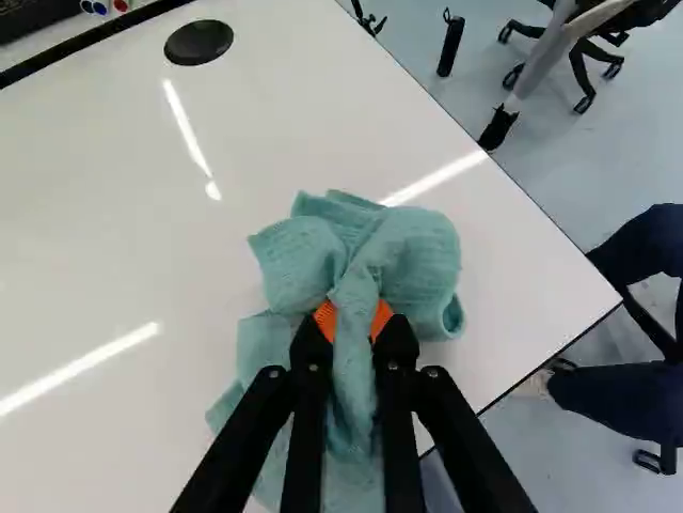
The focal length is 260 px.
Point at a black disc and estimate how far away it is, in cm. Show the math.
Position in the image: (199, 44)
Opposite edges: (167, 58), (229, 27)
Span in the image = sqrt((229 - 167)**2 + (58 - 27)**2) = 69 px
True span ~ 8.9 cm
Depth = focal length * true span / span in the image = 260 * 8.9 / 69 = 33.5 cm
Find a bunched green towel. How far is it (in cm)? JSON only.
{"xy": [416, 258], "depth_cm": 14.4}
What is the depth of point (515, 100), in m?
1.15
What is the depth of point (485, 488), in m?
0.08
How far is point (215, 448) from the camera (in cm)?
9.2
